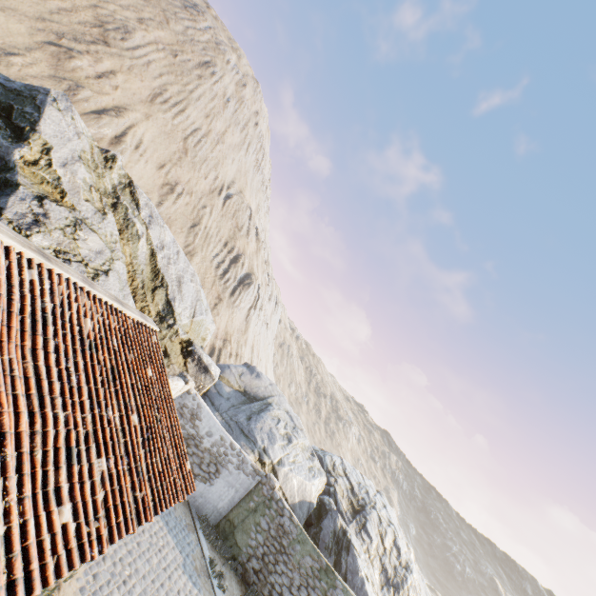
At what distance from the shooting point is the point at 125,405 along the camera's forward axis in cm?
563

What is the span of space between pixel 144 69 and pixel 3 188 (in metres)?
37.6

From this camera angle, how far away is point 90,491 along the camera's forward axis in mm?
4115

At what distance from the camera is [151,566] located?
8.88m

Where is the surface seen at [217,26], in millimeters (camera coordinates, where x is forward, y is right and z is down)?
(61606, -16399, -54965)

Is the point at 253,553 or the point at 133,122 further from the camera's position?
the point at 133,122

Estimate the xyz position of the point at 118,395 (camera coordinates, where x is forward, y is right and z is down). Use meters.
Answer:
(5.52, -3.26, 1.77)

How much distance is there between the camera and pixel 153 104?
1460 inches

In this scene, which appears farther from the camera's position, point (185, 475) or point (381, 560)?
point (381, 560)

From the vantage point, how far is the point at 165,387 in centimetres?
768

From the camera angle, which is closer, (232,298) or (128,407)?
(128,407)

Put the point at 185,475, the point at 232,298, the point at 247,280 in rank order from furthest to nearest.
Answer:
the point at 247,280 → the point at 232,298 → the point at 185,475

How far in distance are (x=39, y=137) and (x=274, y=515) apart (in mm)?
17397

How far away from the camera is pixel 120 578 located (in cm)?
773

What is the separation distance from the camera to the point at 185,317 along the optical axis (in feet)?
50.6

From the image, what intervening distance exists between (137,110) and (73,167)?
2881 cm

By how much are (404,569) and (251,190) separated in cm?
6266

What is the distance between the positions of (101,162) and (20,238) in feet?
38.3

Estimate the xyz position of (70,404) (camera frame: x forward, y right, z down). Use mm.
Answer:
(4360, -3264, 1523)

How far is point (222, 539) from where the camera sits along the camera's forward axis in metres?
12.8

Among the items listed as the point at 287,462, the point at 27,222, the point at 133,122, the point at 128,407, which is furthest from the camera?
the point at 133,122

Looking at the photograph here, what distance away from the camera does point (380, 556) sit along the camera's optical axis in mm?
19053

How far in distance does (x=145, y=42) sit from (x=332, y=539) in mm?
54358
